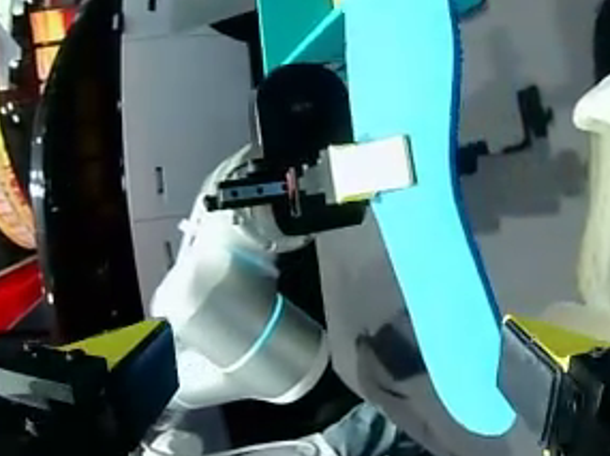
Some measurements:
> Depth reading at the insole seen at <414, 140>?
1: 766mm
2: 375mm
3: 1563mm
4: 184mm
4
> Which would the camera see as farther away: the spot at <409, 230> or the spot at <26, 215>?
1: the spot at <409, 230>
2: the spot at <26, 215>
2
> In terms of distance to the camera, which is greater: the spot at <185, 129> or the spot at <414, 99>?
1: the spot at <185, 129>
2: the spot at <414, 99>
1
